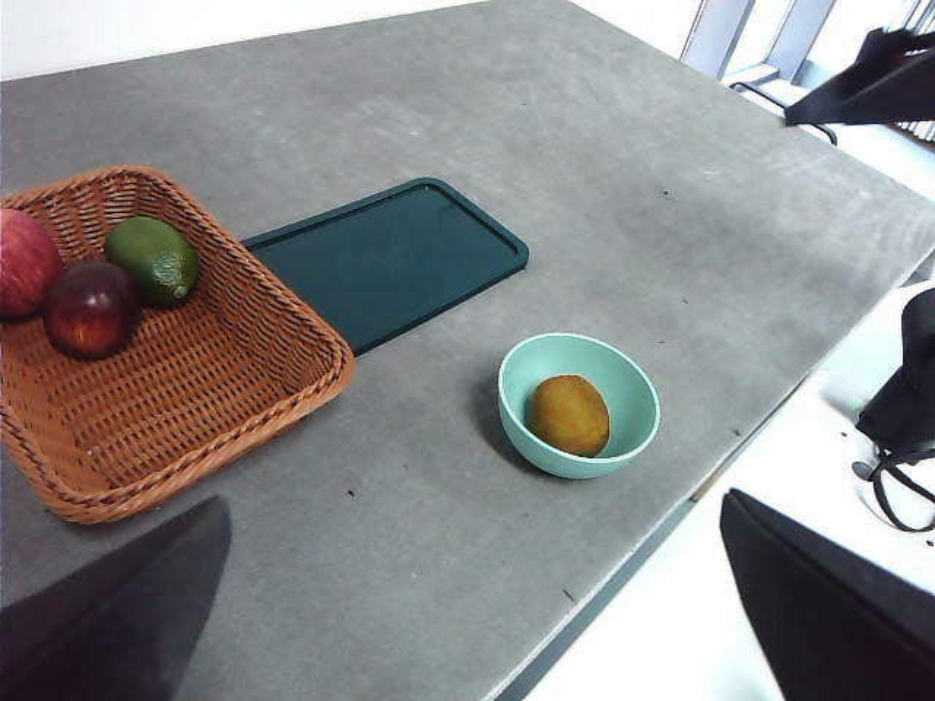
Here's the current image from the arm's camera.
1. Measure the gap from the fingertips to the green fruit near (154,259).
0.441 m.
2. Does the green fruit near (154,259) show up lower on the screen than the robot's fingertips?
No.
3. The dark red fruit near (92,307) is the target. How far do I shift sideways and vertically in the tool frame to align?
Left by 0.257 m and down by 0.056 m.
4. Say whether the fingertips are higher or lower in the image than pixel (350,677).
Higher.
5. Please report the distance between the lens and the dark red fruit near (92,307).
0.442 m.
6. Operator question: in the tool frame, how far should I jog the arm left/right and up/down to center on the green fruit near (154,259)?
Left by 0.237 m and down by 0.035 m.
